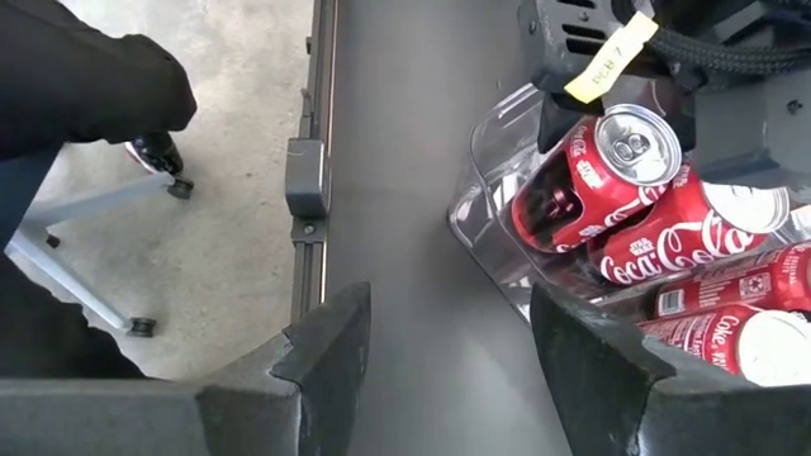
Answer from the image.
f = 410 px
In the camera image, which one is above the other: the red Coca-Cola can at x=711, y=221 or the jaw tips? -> In the camera image, the red Coca-Cola can at x=711, y=221 is above the jaw tips.
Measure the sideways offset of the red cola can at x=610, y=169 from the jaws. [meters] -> Approximately 0.106 meters right.
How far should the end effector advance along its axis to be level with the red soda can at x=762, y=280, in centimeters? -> 12.0 centimeters in the pointing direction.
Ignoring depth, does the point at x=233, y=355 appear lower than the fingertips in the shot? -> Yes.
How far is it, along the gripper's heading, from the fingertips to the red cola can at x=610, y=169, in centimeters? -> Around 14.2 centimeters to go.
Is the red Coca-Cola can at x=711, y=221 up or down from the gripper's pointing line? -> It's down in the gripper's frame.
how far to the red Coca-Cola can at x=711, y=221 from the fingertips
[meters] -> 0.206 meters in a straight line.
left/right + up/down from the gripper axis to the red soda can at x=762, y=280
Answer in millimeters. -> It's 197 millimeters right and 57 millimeters down in the gripper's frame.
